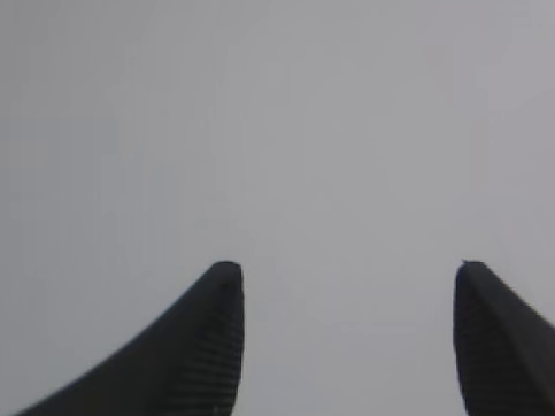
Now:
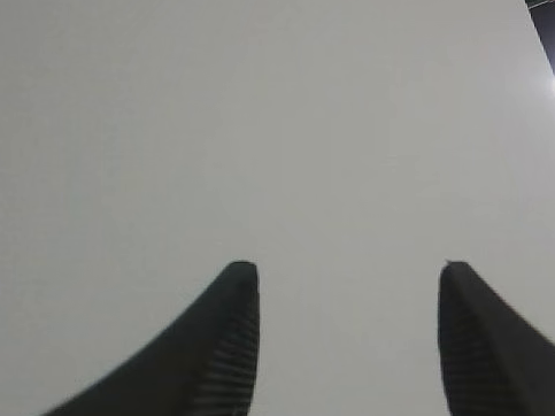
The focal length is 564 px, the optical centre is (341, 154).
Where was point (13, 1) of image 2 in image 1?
out of view
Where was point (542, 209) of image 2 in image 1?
out of view
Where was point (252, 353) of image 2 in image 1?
on the gripper
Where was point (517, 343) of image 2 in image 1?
on the gripper
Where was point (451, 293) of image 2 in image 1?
on the gripper
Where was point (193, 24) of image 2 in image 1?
out of view
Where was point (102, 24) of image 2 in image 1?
out of view
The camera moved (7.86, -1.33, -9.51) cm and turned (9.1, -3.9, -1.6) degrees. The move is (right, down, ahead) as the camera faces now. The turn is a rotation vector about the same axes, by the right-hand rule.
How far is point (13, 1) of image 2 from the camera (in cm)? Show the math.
In image 1: out of view, so can't triangulate
Depth by eye ≈ 40.4 cm
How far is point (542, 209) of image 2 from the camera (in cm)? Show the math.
In image 1: out of view, so can't triangulate
Depth by eye ≈ 77.8 cm
